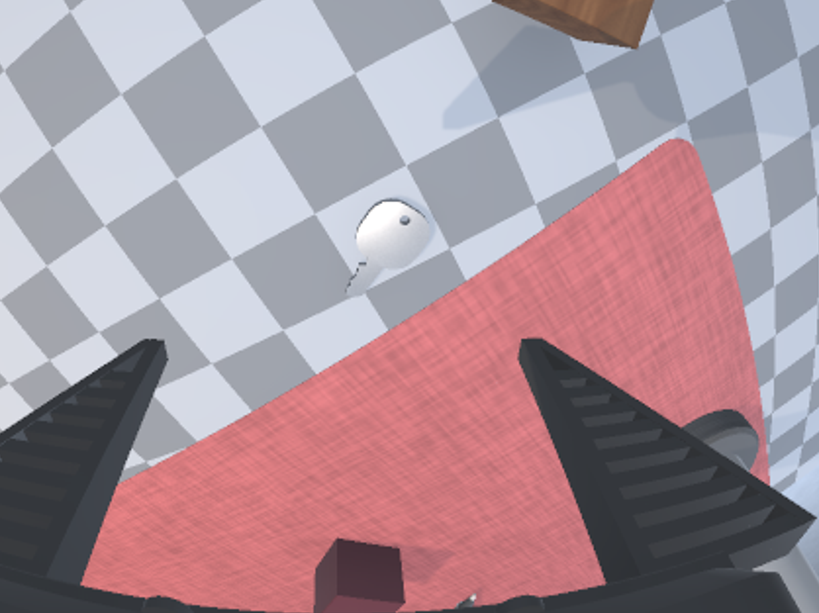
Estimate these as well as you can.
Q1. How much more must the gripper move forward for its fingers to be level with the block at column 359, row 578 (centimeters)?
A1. 7.0 cm

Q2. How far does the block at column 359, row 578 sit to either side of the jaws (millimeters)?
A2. Right: 10 mm

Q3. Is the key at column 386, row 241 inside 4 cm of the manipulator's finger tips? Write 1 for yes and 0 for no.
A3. 0

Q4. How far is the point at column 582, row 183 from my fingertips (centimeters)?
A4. 13.6 cm

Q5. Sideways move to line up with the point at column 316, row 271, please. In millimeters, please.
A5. Left: 10 mm

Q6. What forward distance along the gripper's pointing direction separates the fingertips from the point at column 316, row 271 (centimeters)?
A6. 9.6 cm

